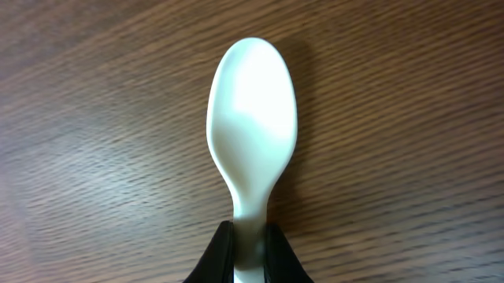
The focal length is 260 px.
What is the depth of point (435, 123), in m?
0.093
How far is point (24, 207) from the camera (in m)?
0.136
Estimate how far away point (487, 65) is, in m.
0.089
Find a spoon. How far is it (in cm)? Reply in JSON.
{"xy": [253, 114], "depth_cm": 9.5}
